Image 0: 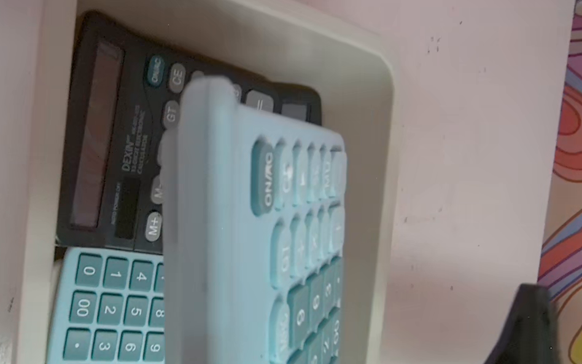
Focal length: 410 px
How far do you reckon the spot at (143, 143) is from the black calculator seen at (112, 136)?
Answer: About 20 millimetres.
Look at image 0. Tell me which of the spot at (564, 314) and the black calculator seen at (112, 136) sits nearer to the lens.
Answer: The black calculator seen at (112, 136).
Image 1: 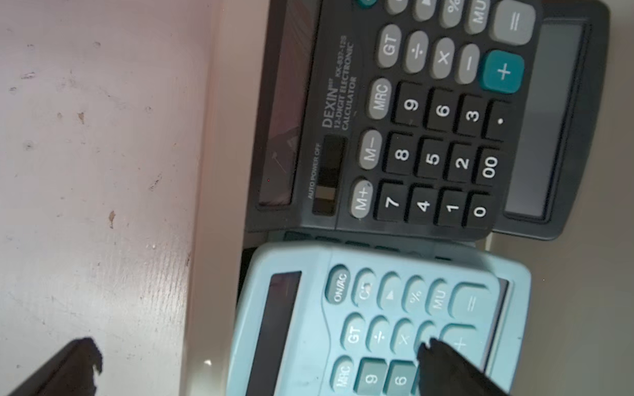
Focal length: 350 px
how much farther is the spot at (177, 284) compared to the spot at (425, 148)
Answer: About 56 millimetres.
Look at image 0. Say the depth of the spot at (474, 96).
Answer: About 595 millimetres.
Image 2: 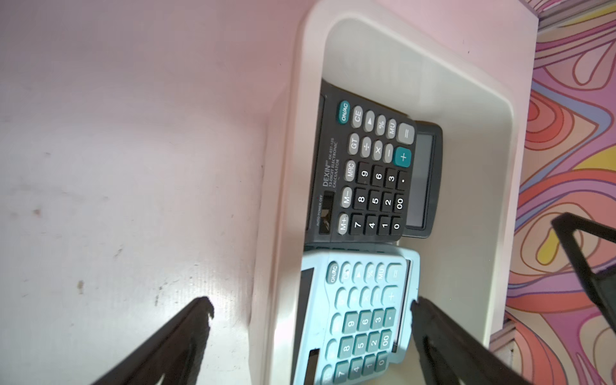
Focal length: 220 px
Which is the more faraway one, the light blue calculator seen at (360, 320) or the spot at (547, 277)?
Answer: The spot at (547, 277).
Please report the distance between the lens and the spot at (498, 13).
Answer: About 423 millimetres.
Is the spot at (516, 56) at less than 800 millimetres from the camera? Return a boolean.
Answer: True
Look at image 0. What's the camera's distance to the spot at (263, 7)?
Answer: About 217 millimetres.
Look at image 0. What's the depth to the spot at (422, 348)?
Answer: About 543 millimetres.
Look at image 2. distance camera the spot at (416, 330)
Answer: About 92 millimetres.
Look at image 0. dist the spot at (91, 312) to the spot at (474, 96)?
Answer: About 532 millimetres.
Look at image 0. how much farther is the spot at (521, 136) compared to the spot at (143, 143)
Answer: About 432 millimetres.
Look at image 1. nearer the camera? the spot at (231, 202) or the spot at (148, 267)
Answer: The spot at (231, 202).
